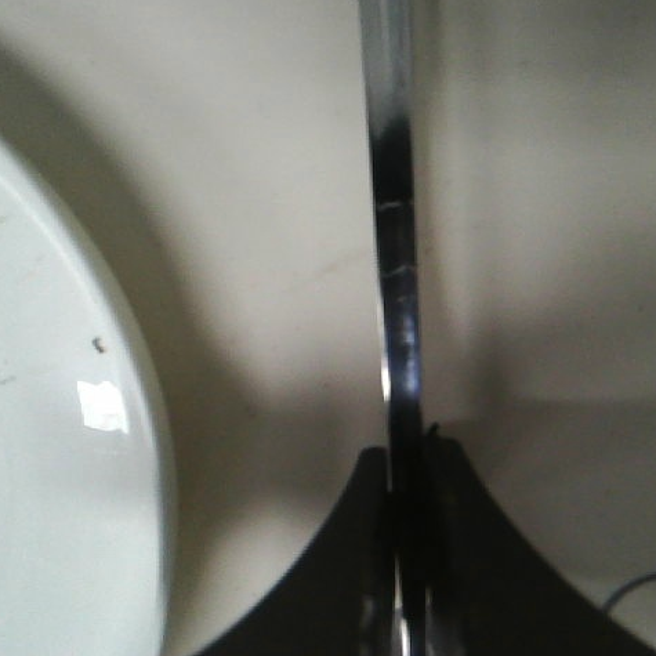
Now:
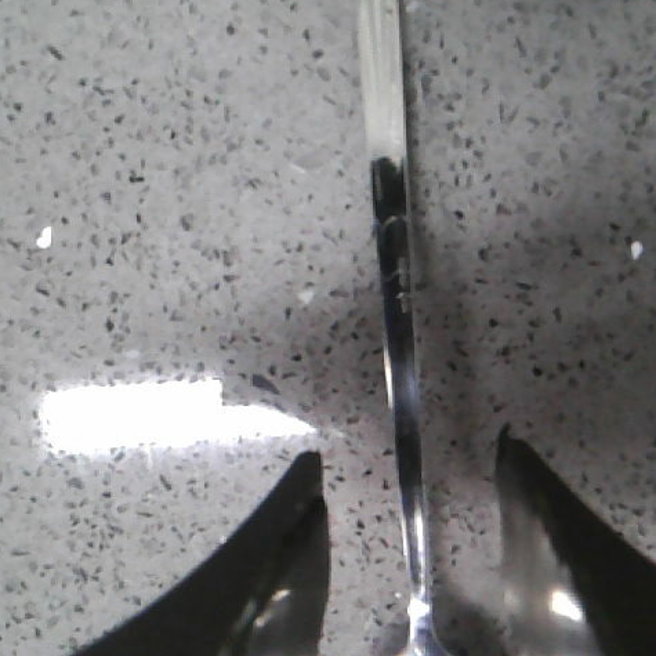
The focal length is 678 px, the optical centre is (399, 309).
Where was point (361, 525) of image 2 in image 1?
out of view
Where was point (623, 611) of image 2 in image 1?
on the gripper
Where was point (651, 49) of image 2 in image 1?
out of view
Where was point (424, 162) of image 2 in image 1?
out of view
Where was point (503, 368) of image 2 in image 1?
out of view
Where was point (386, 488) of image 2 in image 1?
out of view
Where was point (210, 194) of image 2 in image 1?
out of view
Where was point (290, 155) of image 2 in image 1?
out of view
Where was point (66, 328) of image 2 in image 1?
out of view
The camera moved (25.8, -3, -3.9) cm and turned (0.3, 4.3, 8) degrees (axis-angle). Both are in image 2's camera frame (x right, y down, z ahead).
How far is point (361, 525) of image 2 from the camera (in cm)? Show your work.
Match in image 1: out of view, so can't triangulate
Estimated depth ≈ 15.8 cm
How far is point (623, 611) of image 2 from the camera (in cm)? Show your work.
Match in image 1: it moves with the camera, so can't triangulate
Estimated depth ≈ 6.7 cm
